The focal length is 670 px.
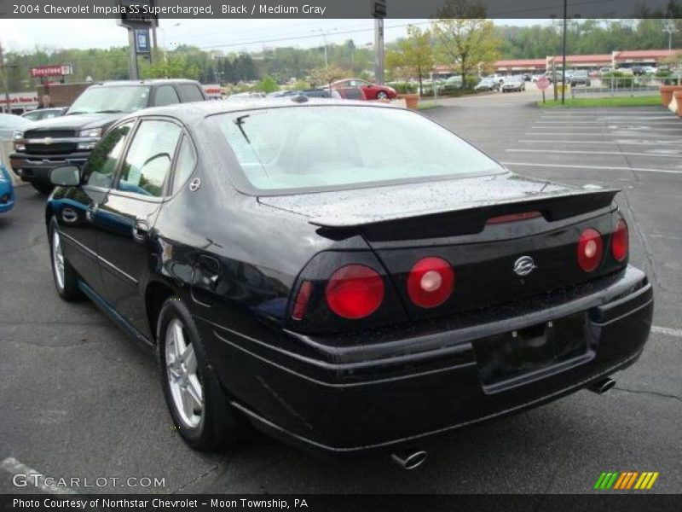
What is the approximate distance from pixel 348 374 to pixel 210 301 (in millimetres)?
776

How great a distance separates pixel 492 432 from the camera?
3191 mm

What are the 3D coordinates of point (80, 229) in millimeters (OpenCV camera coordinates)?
(-1744, -180, 4477)

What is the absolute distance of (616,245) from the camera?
2926 millimetres

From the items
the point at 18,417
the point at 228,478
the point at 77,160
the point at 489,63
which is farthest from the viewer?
the point at 489,63

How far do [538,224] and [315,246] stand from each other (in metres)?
0.91

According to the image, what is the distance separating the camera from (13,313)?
5.25m

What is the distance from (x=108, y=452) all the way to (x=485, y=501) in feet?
5.62

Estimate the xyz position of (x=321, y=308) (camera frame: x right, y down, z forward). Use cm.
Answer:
(-7, 18, 227)

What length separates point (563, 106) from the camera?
3441 cm

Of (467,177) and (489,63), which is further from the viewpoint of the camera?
(489,63)

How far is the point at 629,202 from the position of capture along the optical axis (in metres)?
9.28

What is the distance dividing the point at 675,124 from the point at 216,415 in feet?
77.4

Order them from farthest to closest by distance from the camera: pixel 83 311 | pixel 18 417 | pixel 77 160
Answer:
pixel 77 160 > pixel 83 311 > pixel 18 417

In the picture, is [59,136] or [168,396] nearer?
[168,396]

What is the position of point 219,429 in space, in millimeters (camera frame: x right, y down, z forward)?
(-520, 743, 2863)

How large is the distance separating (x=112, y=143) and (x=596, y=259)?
3102 millimetres

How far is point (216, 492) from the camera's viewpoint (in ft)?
9.08

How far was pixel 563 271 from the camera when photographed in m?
2.69

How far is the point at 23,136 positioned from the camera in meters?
10.8

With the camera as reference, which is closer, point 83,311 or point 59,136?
point 83,311

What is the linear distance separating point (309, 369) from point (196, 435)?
3.37ft

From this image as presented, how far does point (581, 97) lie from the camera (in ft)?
140
